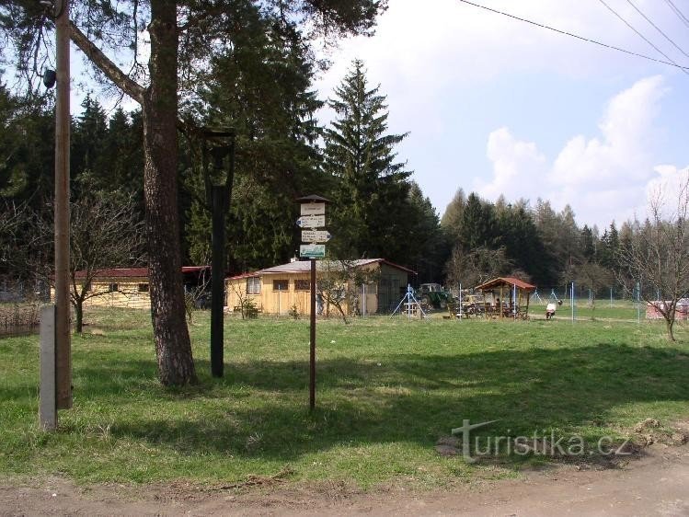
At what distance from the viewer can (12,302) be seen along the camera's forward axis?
2352 centimetres

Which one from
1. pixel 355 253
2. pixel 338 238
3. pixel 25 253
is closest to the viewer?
pixel 338 238

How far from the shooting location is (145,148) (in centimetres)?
1002

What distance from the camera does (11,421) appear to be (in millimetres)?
7606

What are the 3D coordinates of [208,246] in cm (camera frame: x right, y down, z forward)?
(-929, -85, 4321)

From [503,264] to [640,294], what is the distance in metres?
40.9

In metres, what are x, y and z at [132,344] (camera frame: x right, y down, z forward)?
(-5.53, 2.24, 16.48)

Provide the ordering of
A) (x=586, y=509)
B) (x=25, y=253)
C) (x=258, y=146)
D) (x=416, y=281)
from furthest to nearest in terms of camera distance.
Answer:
(x=416, y=281) → (x=25, y=253) → (x=258, y=146) → (x=586, y=509)

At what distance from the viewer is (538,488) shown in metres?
6.07

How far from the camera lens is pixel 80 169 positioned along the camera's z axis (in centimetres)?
3474

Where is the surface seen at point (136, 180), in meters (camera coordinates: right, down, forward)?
(-5.25, -1.96, 15.98)

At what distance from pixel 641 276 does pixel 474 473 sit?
46.7 ft

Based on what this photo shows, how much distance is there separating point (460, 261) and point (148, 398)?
1956 inches

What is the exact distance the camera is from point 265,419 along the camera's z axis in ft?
26.8

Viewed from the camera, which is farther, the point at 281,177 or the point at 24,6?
the point at 281,177

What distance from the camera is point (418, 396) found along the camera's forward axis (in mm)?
9884

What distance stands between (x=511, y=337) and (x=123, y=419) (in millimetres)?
13138

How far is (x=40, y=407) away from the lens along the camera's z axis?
7.13 meters

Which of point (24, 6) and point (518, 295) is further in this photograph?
point (518, 295)

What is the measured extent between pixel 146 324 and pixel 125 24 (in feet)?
55.0

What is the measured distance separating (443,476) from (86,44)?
8.22m

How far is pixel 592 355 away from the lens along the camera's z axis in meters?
14.1

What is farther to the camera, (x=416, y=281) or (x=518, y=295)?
(x=416, y=281)
